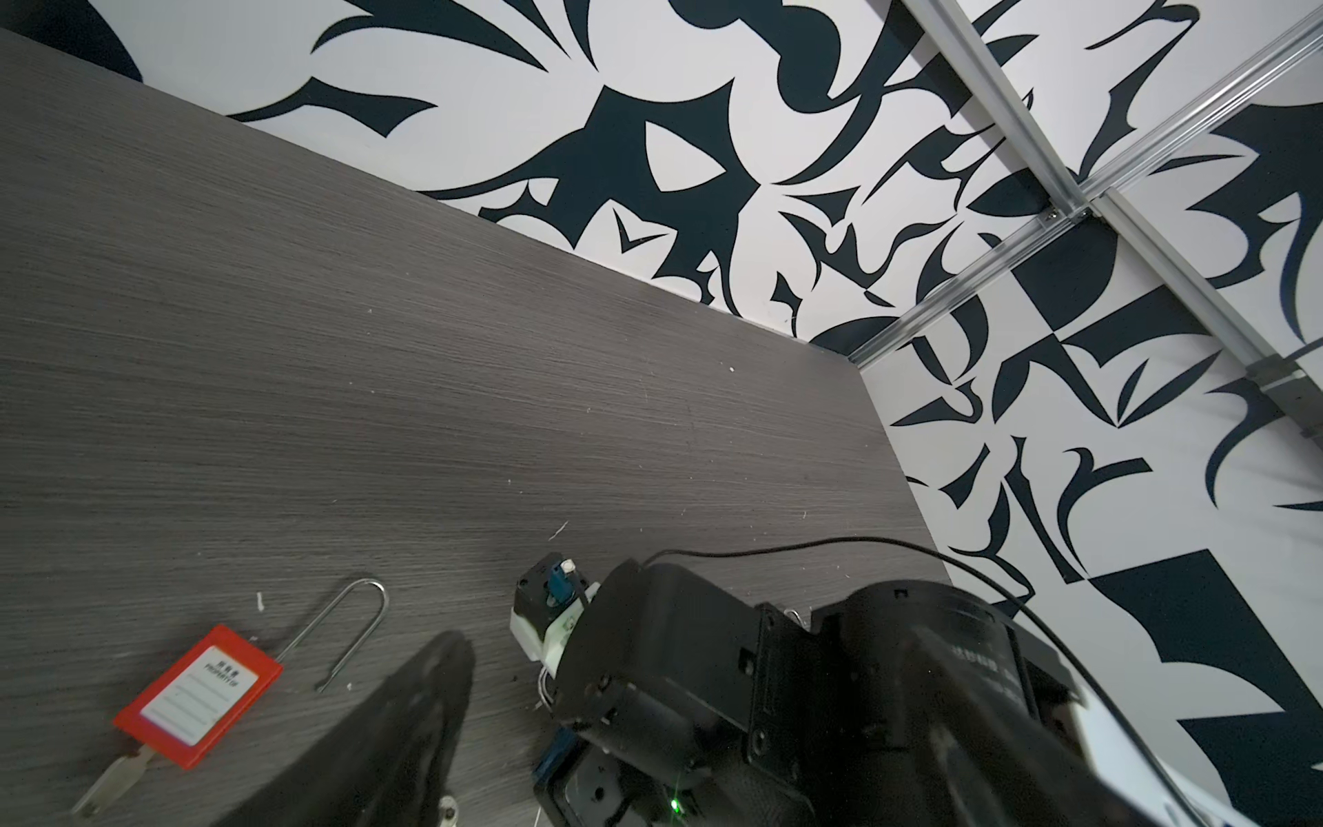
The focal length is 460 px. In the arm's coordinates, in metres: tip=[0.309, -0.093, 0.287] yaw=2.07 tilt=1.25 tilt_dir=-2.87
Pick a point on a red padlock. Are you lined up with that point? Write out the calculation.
Red padlock: at (197, 691)
Where the gripper would land if lowered straight down: (400, 771)
Offset right in the picture ≈ -0.102 m
Offset up in the picture ≈ 0.024 m
Picture right, in the arm's axes = (cos(yaw), sin(yaw)) = (cos(2.07), sin(2.07)) = (-0.479, 0.878)
Picture up, in the arm's axes = (-sin(yaw), cos(yaw)) = (-0.878, -0.479)
Move = offset right * picture right + offset up * picture up = -0.102 * (-0.479, 0.878) + 0.024 * (-0.878, -0.479) = (0.028, -0.101) m
Target = tip + move = (0.309, -0.093) + (0.028, -0.101) = (0.337, -0.194) m
Distance to move = sqrt(0.028^2 + (-0.101)^2) = 0.105 m
Lined up (within 0.02 m)? 0.105 >= 0.02, so no
